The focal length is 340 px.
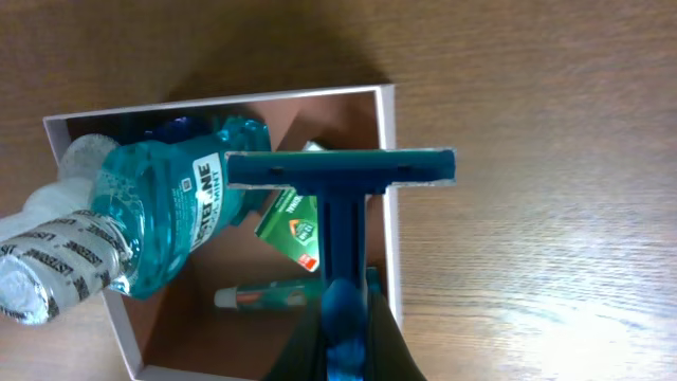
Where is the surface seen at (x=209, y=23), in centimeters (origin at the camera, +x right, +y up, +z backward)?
(-9.1, 12.1, -24.9)

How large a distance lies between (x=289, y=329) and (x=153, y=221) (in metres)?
0.175

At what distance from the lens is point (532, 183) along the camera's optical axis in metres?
0.234

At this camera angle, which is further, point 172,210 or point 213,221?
point 213,221

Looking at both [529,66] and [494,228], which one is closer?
[529,66]

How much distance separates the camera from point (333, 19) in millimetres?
230

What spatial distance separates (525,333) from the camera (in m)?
0.269

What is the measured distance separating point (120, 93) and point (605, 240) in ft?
1.267

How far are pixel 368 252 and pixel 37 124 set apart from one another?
32.2cm

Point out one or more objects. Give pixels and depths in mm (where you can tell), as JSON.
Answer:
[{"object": "small green-and-white soap box", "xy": [290, 221], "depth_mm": 251}, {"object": "teal mouthwash bottle", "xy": [175, 206], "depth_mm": 159}, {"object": "pale clear bottle", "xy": [48, 264]}, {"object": "slim teal tube", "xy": [264, 298], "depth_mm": 289}, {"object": "blue plastic disposable razor", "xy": [342, 212], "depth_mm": 76}]

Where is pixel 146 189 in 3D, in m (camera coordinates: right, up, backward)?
(-0.081, 0.000, -0.146)

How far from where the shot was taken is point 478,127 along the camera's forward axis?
230mm

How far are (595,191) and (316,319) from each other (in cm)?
23.3

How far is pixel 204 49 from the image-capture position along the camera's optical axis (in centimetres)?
25.6

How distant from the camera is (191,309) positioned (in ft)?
1.017

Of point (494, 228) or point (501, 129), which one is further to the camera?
point (494, 228)

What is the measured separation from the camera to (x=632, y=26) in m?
0.196

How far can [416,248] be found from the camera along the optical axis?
0.875ft
